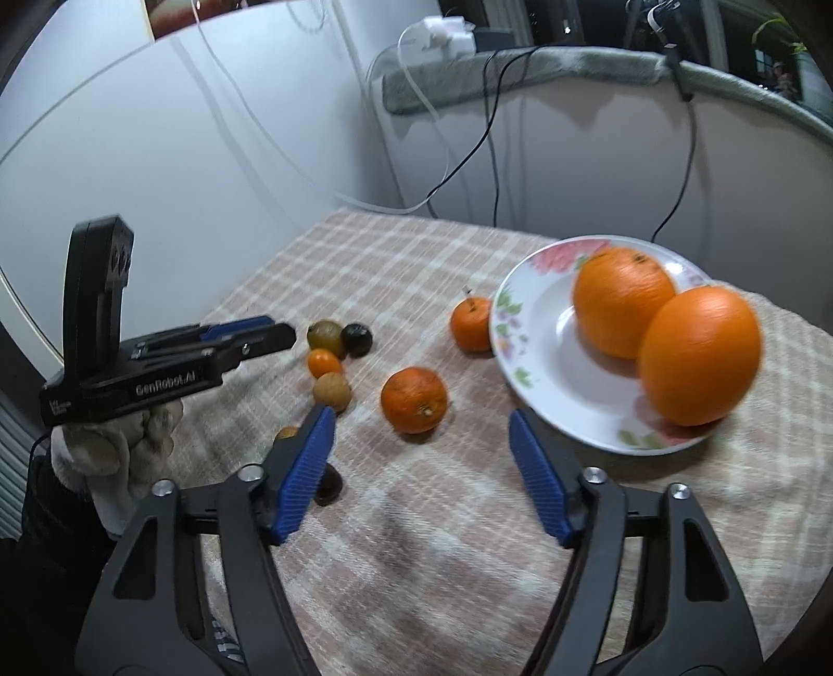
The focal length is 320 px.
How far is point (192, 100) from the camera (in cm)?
25.0
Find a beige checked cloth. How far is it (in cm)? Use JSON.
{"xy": [432, 569], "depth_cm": 12.6}
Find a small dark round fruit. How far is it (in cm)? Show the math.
Pixel: (357, 339)
Opposite edges: (350, 324), (365, 354)
Span in pixels = sqrt((365 - 350)^2 + (354 - 324)^2) = 34 px
True span: about 2.6 cm
Distance = focal length * true span / span in pixels = 320 * 2.6 / 34 = 24.5 cm
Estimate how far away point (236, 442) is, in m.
0.210
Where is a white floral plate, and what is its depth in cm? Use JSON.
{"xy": [585, 393], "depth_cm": 16.9}
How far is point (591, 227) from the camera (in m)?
0.400
